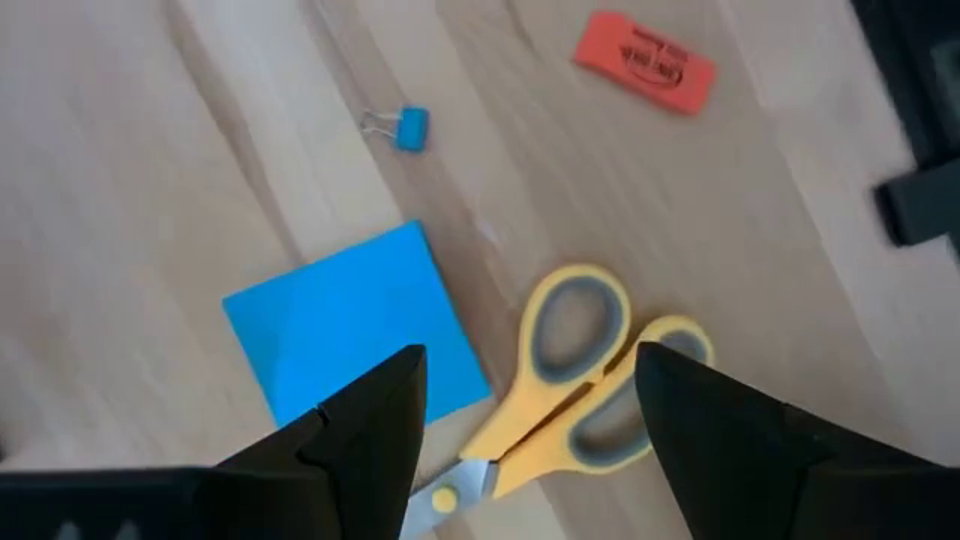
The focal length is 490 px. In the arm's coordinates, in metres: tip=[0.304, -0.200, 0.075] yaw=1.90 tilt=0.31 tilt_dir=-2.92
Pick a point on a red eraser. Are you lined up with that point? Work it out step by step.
Red eraser: at (645, 62)
Spot straight below the gripper: (506, 320)
Gap right in the picture ≈ 0.047 m
Gap up in the picture ≈ 0.089 m
Picture right, in the arm's axes = (cos(yaw), sin(yaw)) = (cos(1.90), sin(1.90)) = (-0.323, 0.946)
Picture up, in the arm's axes = (-sin(yaw), cos(yaw)) = (-0.946, -0.323)
Move = gap right × picture right + gap up × picture up = 0.047 × (-0.323, 0.946) + 0.089 × (-0.946, -0.323) = (-0.099, 0.016) m
New position = tip + move = (0.304, -0.200) + (-0.099, 0.016) = (0.205, -0.184) m
Length of the move = √((-0.099)² + 0.016²) = 0.100 m
Lined up (within 0.02 m)? 0.100 ≥ 0.02, so no
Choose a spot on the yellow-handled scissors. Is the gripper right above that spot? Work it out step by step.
Yellow-handled scissors: at (588, 377)
Spot straight below the gripper: (506, 320)
Gap right in the picture ≈ 0.029 m
Gap up in the picture ≈ -0.020 m
Picture right, in the arm's axes = (cos(yaw), sin(yaw)) = (cos(1.90), sin(1.90)) = (-0.323, 0.946)
Picture up, in the arm's axes = (-sin(yaw), cos(yaw)) = (-0.946, -0.323)
Move = gap right × picture right + gap up × picture up = 0.029 × (-0.323, 0.946) + (-0.020) × (-0.946, -0.323) = (0.010, 0.034) m
New position = tip + move = (0.304, -0.200) + (0.010, 0.034) = (0.314, -0.166) m
Length of the move = √(0.010² + 0.034²) = 0.035 m
Lined up (within 0.02 m)? 0.035 ≥ 0.02, so no
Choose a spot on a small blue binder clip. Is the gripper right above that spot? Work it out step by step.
Small blue binder clip: at (402, 126)
Spot straight below the gripper: (506, 320)
Gap right in the picture ≈ -0.036 m
Gap up in the picture ≈ 0.068 m
Picture right, in the arm's axes = (cos(yaw), sin(yaw)) = (cos(1.90), sin(1.90)) = (-0.323, 0.946)
Picture up, in the arm's axes = (-sin(yaw), cos(yaw)) = (-0.946, -0.323)
Move = gap right × picture right + gap up × picture up = -0.036 × (-0.323, 0.946) + 0.068 × (-0.946, -0.323) = (-0.053, -0.056) m
New position = tip + move = (0.304, -0.200) + (-0.053, -0.056) = (0.251, -0.256) m
Length of the move = √((-0.053)² + (-0.056)²) = 0.077 m
Lined up (within 0.02 m)? 0.077 ≥ 0.02, so no
